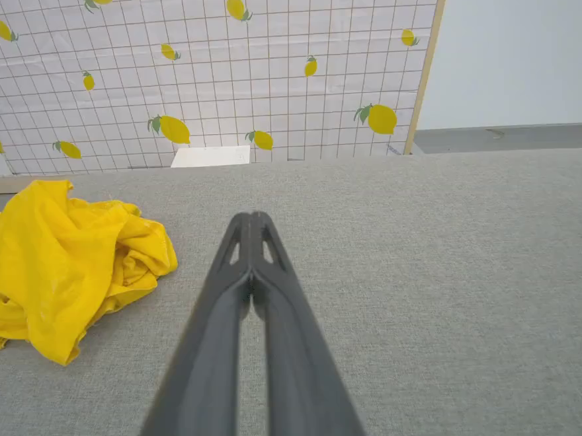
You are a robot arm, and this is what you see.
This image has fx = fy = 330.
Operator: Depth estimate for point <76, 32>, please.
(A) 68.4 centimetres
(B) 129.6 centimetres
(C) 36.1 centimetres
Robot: (A)
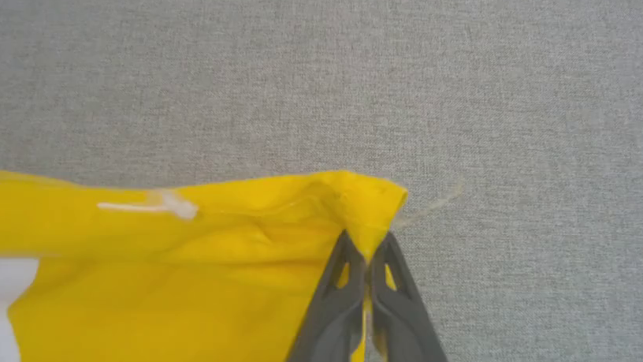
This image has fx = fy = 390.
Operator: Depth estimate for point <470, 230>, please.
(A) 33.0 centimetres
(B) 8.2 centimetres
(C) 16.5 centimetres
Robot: (C)
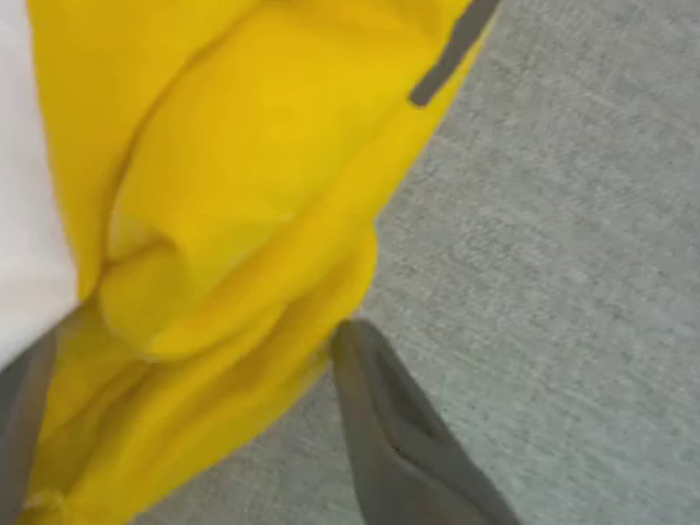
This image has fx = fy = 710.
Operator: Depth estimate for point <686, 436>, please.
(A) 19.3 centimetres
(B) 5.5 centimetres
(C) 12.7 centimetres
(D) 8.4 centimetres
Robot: (C)
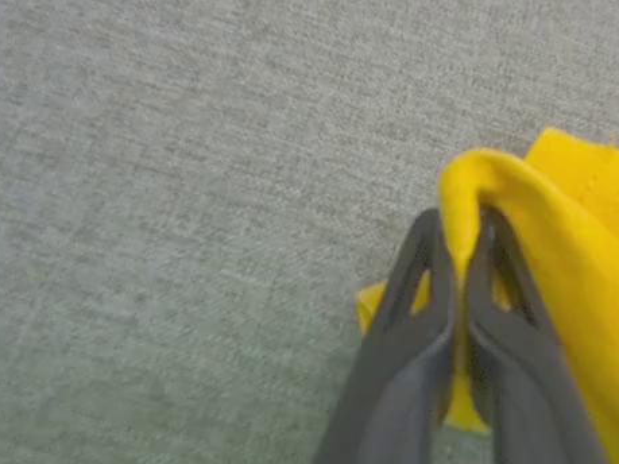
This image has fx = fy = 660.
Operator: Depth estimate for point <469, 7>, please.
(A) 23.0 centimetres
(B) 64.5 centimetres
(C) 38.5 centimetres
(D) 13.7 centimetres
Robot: (D)
